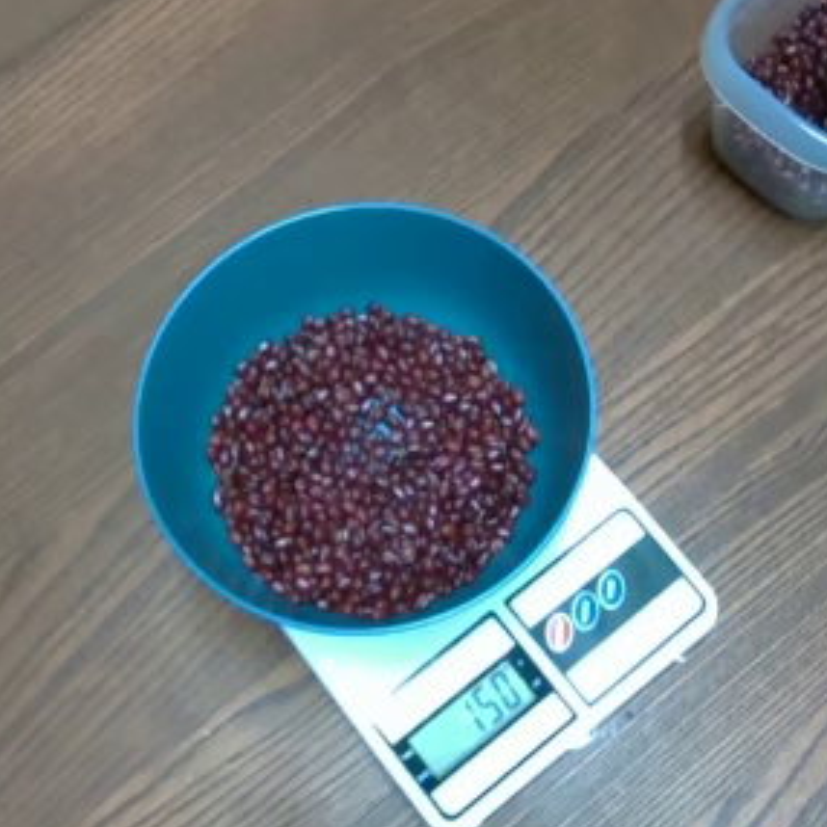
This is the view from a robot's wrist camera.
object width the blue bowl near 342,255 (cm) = 17
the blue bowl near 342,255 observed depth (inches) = 15
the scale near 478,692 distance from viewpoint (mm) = 388
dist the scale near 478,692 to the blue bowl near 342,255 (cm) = 19
